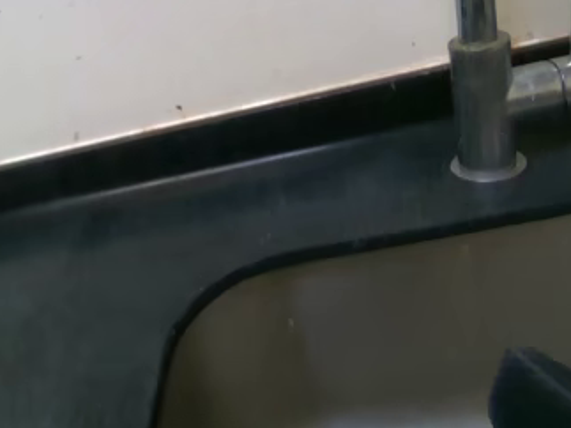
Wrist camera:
Prompt: Along the gripper's pointing direction, how far is the fingertip plane from the faucet?
Response: Something like 11.3 inches.

Prompt: how much to nudge the hand left or right for the faucet
Response: That's 7.3 inches right.

